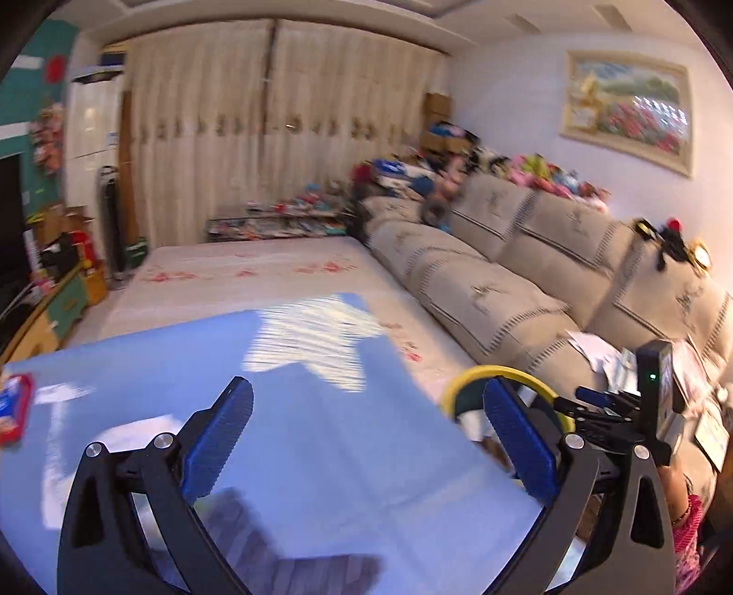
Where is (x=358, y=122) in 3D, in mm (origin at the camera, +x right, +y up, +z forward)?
(-70, 1665, 2356)

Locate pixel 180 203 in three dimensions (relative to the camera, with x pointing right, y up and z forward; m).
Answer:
(-1.677, 0.866, 2.087)

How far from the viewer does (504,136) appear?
6.068 ft

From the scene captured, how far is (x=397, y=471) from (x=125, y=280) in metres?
2.41

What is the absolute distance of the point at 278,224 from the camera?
2.33m

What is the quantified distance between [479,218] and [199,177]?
235.9 centimetres

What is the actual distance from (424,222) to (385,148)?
1.08m

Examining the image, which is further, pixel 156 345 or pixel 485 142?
pixel 485 142

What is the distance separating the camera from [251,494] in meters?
0.18

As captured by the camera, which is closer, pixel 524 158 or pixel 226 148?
pixel 524 158

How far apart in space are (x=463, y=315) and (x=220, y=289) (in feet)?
4.24

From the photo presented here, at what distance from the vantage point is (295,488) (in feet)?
0.65

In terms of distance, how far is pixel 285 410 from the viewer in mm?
273

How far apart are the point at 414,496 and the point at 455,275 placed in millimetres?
1220

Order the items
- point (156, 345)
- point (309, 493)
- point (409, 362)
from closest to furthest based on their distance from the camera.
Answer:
point (309, 493)
point (156, 345)
point (409, 362)

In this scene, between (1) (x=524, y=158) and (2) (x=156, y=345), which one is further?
(1) (x=524, y=158)

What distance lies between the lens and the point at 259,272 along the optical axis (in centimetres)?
170.9

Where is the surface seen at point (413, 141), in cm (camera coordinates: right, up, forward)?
(48.7, 160.2, 258.9)

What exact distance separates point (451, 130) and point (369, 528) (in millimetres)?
2670

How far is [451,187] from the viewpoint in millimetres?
2145

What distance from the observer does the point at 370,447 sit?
0.25m

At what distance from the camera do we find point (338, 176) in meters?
2.61

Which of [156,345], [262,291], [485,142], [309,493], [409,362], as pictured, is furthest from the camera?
[485,142]
